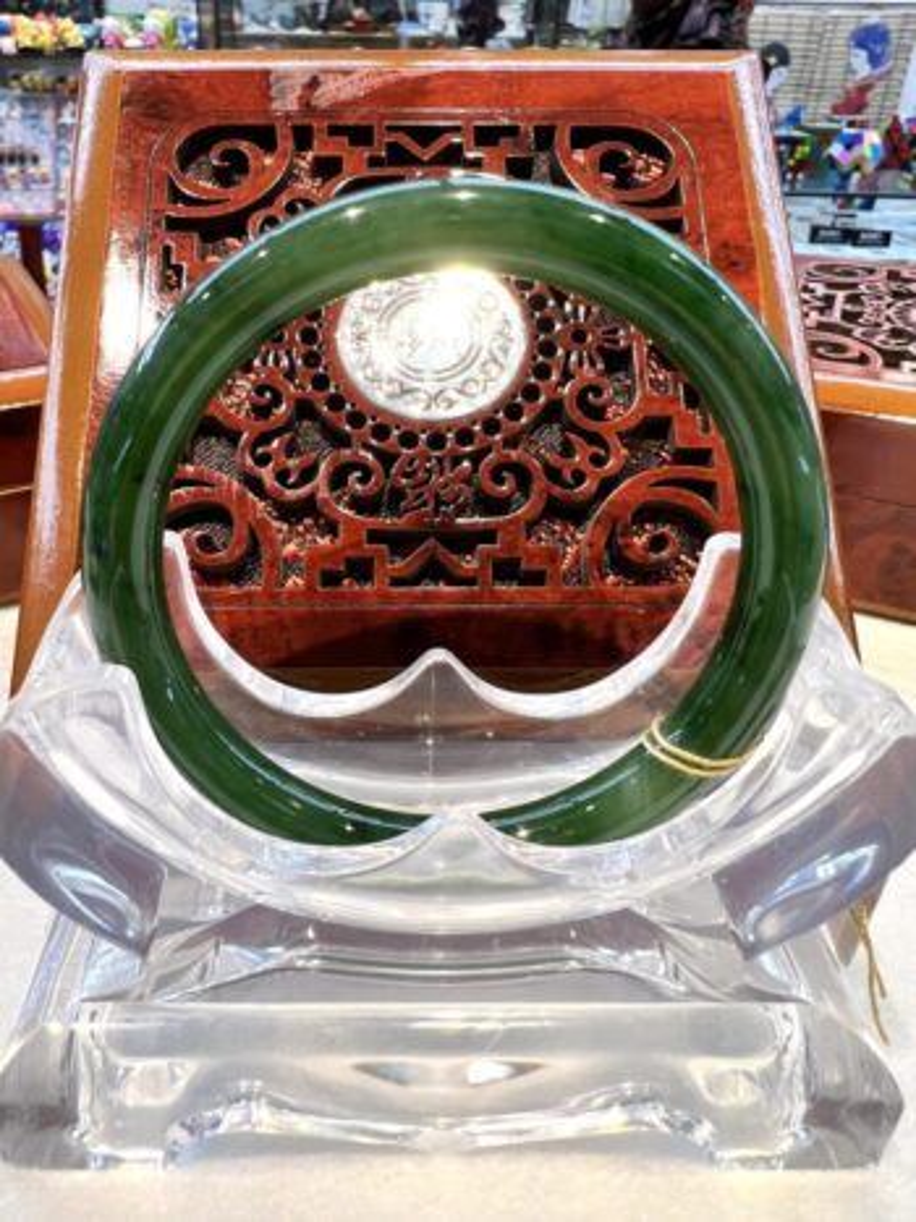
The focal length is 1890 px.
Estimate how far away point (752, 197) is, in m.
0.25
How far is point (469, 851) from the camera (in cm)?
18.7
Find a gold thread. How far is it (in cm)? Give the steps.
Pixel: (872, 969)
Endpoints: (859, 904), (885, 1042)
Size in pixels = √((885 − 859)² + (1042 − 904)²) = 140 px
Physical size ≈ 1.7 cm
Depth = focal length × physical size ÷ size in pixels = 1890 × 1.7 ÷ 140 = 22.9 cm
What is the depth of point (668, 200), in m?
0.25
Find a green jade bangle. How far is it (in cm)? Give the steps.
Pixel: (493, 247)
Endpoints: (90, 493), (817, 477)
Size in pixels = √((817 − 90)² + (493 − 477)²) = 727 px
Physical size ≈ 7.4 cm
Depth = focal length × physical size ÷ size in pixels = 1890 × 7.4 ÷ 727 = 19.2 cm
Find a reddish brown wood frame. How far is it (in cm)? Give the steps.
Pixel: (310, 422)
Endpoints: (66, 312), (804, 375)
Size in pixels = √((804 − 66)² + (375 − 312)²) = 741 px
Physical size ≈ 9.7 cm
Depth = focal length × physical size ÷ size in pixels = 1890 × 9.7 ÷ 741 = 24.7 cm
